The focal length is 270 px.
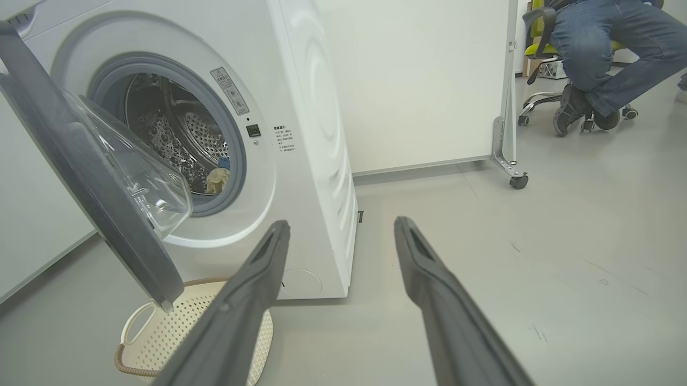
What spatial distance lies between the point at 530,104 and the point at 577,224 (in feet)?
3.620

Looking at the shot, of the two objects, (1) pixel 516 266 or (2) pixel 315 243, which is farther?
(1) pixel 516 266

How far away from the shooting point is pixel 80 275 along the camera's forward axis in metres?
1.027

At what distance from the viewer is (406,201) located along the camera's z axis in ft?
3.385

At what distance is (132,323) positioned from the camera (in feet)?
1.811

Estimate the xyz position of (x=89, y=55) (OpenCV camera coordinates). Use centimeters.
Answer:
(-43.1, -23.7, 43.5)

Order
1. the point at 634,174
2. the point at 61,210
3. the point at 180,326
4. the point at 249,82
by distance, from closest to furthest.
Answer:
the point at 249,82, the point at 180,326, the point at 634,174, the point at 61,210

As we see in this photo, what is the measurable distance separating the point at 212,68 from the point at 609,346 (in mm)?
850

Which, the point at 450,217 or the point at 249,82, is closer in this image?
the point at 249,82

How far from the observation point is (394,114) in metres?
1.035

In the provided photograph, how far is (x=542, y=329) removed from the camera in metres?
0.510

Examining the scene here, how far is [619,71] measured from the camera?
1107 mm

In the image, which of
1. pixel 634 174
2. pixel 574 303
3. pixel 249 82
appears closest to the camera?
pixel 249 82

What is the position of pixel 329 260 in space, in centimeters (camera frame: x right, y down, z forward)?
(-2.3, 15.0, 58.5)

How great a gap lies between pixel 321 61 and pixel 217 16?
0.902 ft

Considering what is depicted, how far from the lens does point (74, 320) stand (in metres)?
0.799

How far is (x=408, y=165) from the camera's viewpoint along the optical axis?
3.715 feet

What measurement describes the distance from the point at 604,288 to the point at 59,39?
1.153 meters

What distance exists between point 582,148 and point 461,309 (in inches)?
58.64

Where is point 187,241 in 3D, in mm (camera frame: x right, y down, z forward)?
(-362, 117, 624)

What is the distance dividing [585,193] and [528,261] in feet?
1.371

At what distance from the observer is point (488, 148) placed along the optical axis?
107.5 cm

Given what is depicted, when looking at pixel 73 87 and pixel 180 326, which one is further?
pixel 180 326
